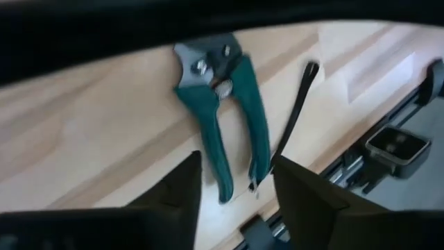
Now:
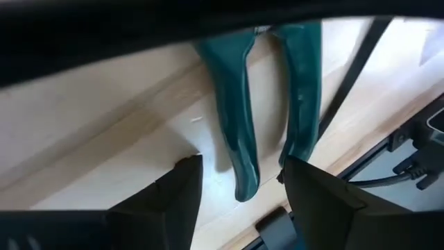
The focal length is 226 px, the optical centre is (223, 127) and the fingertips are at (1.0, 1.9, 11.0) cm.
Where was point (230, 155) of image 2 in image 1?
[212, 170]
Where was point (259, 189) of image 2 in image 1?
[235, 199]
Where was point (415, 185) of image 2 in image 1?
[362, 190]
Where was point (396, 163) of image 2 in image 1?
[349, 175]
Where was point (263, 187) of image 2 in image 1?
[238, 198]
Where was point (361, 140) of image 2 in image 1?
[315, 161]
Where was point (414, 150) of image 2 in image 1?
[361, 164]
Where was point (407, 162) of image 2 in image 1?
[356, 173]
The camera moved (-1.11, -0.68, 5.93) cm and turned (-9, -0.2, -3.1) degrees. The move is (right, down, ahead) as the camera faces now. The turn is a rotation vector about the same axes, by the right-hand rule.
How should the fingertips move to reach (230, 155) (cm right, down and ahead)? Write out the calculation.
Same point in image 1: (212, 170)
Lens distortion: small
With the camera's turn undone = (212, 170) rotated by (9, 0.2, 3.1) degrees = (212, 133)
Disparity in y = 133 - 155 = -22 px
Pixels from centre = 133 - 127 = 6 px
Depth = (focal length * move down - pixels from centre * move ahead) / disparity = (226 * (-0.68) - 6 * 5.93) / (-22) = (-153.68 - 35.58) / (-22) = -189.26 / (-22) = 8.6 cm
Right of the camera = (x - centre x) * depth / focal length = (230 - 223) * 8.6 / 226 = 0.3 cm
Down from the camera = (y - centre y) * depth / focal length = (155 - 127) * 8.6 / 226 = 1.1 cm
Offset = (right, down, depth) - fingertips = (0.3, 1.1, 8.6) - (1.0, 1.9, 11.0) = (-0.7, -0.8, -2.4) cm
Between the fingers? maybe
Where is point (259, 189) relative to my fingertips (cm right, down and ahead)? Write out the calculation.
Same point in image 1: (235, 199)
Lens distortion: small
With the camera's turn undone = (235, 199) rotated by (9, 0.2, 3.1) degrees = (233, 162)
Disparity in y = 162 - 189 = -27 px
Pixels from centre = 162 - 127 = 35 px
Depth = (focal length * move down - pixels from centre * move ahead) / disparity = (226 * (-0.68) - 35 * 5.93) / (-27) = (-153.68 - 207.55) / (-27) = -361.23 / (-27) = 13.4 cm
Right of the camera = (x - centre x) * depth / focal length = (259 - 223) * 13.4 / 226 = 2.1 cm
Down from the camera = (y - centre y) * depth / focal length = (189 - 127) * 13.4 / 226 = 3.7 cm
Offset = (right, down, depth) - fingertips = (2.1, 3.7, 13.4) - (1.0, 1.9, 11.0) = (1.1, 1.8, 2.4) cm
Between the fingers? no
